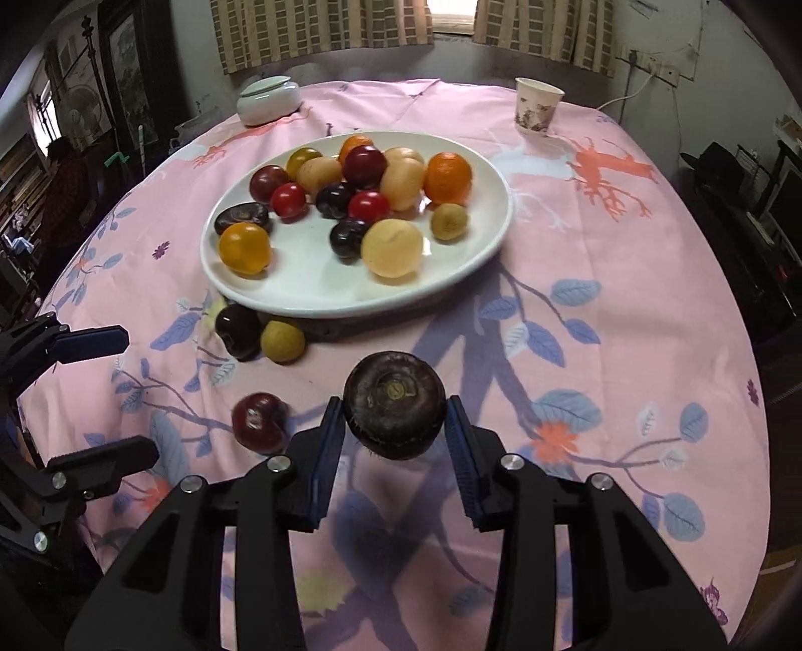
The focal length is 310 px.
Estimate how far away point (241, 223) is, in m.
0.194
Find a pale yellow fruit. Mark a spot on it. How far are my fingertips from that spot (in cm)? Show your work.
Where the fingertips would meet: at (399, 412), depth ≈ 12.9 cm
Pale yellow fruit: at (394, 243), depth ≈ 17.4 cm
Ahead = object depth - fingertip depth = 17.4 - 12.9 = 4.5 cm
Right of the fingertips ≈ -0.3 cm
Down from the fingertips ≈ -8.5 cm
Distance = sqrt(ahead^2 + right^2 + down^2) = sqrt(4.5^2 + (-0.3)^2 + (-8.5)^2) = 9.6 cm
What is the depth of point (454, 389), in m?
0.163
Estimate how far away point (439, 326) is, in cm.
18.6
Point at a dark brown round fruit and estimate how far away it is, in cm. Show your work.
Pixel: (394, 396)
Edge pixels: (347, 380), (440, 427)
Span in the image = sqrt((440 - 347)^2 + (427 - 380)^2) = 104 px
Real span ≈ 4.1 cm
Depth = focal length * real span / span in the image = 310 * 4.1 / 104 = 12.2 cm
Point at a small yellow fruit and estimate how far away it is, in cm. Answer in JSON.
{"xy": [282, 342], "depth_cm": 16.4}
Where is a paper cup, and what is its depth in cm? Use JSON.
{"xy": [539, 100], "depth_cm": 30.6}
